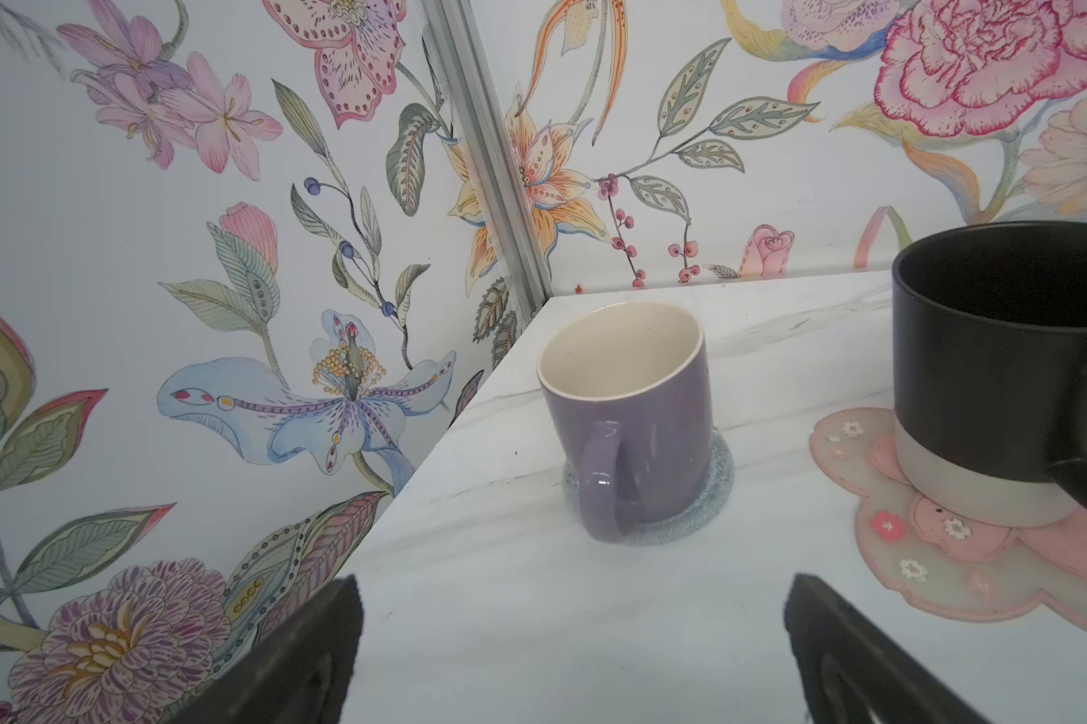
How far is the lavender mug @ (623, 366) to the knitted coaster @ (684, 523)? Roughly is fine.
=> 9cm
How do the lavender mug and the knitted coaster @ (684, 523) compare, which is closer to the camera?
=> the knitted coaster
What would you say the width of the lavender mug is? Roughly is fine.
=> 7cm
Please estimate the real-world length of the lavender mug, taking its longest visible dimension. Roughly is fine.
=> 11cm
